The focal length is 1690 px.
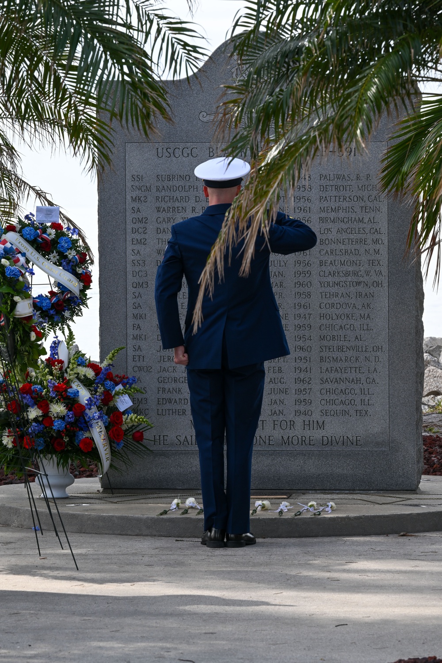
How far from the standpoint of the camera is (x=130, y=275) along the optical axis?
13133mm

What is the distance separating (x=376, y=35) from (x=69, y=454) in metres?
3.88

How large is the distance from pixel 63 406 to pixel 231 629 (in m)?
5.75

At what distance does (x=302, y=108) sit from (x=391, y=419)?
3.87m

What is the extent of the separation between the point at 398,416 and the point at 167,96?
10.2 ft

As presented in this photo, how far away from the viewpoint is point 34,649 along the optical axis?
5348 mm

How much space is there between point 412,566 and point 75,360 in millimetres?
4700

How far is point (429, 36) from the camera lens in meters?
9.30

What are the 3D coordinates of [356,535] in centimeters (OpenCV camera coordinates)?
(80, 121, 1003)

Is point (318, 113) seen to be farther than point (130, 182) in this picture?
No

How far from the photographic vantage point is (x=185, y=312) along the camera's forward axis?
42.9ft

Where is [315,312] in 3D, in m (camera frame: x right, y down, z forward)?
(0.73, -0.14, 13.04)

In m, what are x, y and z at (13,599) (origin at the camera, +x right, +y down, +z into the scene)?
(-0.83, 1.07, 6.78)

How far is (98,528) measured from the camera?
1027 cm

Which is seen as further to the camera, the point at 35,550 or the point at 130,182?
the point at 130,182

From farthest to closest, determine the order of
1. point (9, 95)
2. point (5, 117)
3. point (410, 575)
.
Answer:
point (5, 117) > point (9, 95) > point (410, 575)

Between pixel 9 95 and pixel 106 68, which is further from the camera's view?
pixel 9 95

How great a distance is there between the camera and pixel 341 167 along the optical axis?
13.1 m

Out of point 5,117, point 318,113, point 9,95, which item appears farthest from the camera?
point 5,117

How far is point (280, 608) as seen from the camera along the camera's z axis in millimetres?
6391

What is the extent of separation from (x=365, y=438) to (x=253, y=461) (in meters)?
0.87

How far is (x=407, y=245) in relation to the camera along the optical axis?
492 inches

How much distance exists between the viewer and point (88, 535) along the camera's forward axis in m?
10.2
